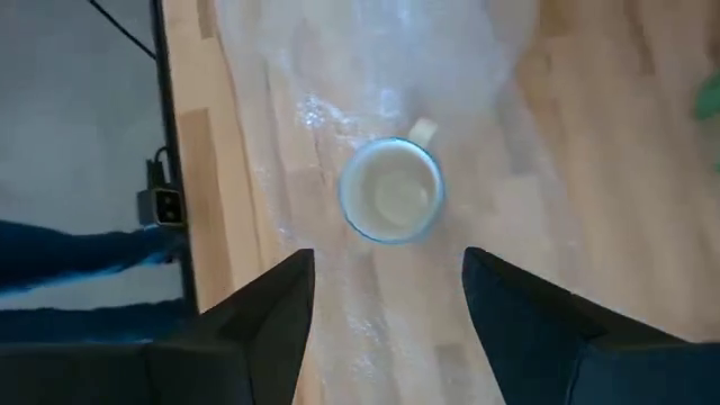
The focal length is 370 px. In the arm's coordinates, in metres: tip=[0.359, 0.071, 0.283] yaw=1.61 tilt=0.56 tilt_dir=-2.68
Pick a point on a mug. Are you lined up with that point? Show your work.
Mug: pixel (390, 190)
Where the gripper would land: (438, 262)
Offset right in the image: about -0.049 m
Offset up in the image: about 0.077 m
Image right, in the arm's axes = (cos(yaw), sin(yaw)) = (cos(1.61), sin(1.61)) = (-0.039, 0.999)
Image up, in the arm's axes = (-sin(yaw), cos(yaw)) = (-0.999, -0.039)
Move = offset right * image right + offset up * image up = -0.049 * (-0.039, 0.999) + 0.077 * (-0.999, -0.039) = (-0.075, -0.052) m
New position = tip + move = (0.359, 0.071) + (-0.075, -0.052) = (0.284, 0.019) m
Length of the move = sqrt((-0.075)^2 + (-0.052)^2) = 0.091 m
Lined up (within 0.02 m)? 0.091 >= 0.02, so no
